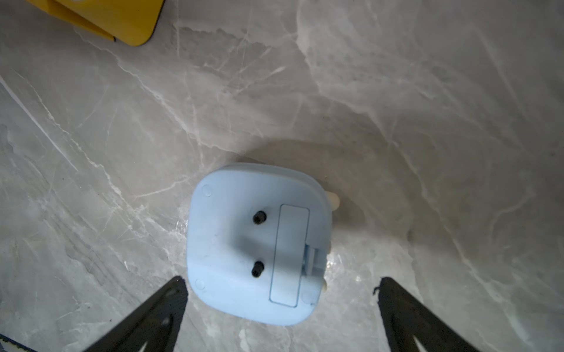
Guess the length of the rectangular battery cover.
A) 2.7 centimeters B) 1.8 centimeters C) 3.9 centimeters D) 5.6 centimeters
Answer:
D) 5.6 centimeters
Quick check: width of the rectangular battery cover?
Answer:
1.7 centimeters
